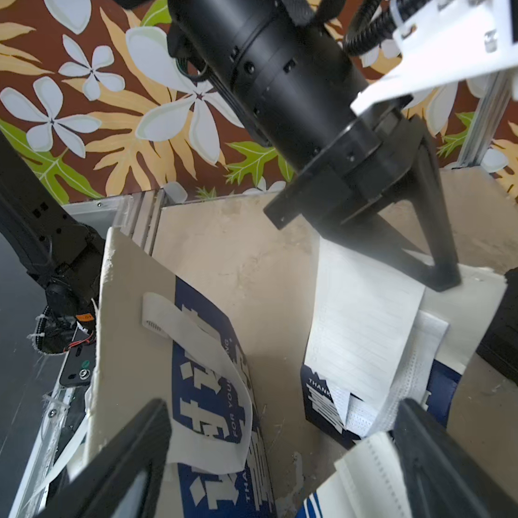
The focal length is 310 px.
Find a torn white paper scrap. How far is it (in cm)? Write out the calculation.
Position in the image: (368, 298)
Edges: (314, 311), (405, 343)
Size in the image = √((405 − 314)² + (343 − 311)²) = 96 px
True size ≈ 6.9 cm
Depth = focal length × true size / size in the image = 310 × 6.9 / 96 = 22.3 cm
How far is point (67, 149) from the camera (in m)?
0.61
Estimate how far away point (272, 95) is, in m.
0.15
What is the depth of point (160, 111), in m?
0.59
